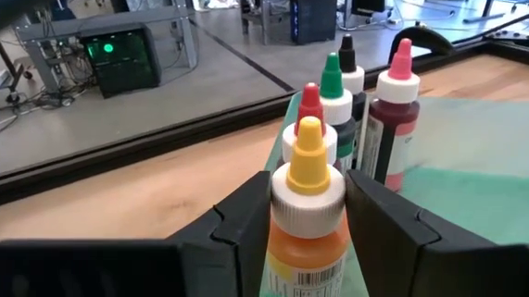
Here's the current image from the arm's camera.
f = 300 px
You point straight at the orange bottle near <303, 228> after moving 0.3 centimetres to the left and 0.9 centimetres down.
